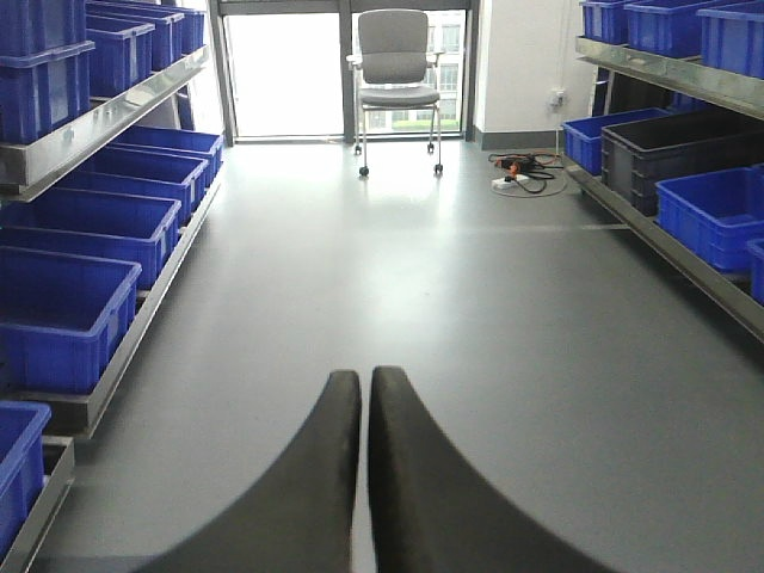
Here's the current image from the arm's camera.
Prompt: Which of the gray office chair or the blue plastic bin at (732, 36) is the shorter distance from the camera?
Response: blue plastic bin

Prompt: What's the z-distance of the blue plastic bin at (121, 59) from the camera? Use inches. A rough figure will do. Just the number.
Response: 61

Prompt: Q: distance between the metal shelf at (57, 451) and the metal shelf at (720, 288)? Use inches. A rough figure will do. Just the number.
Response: 69

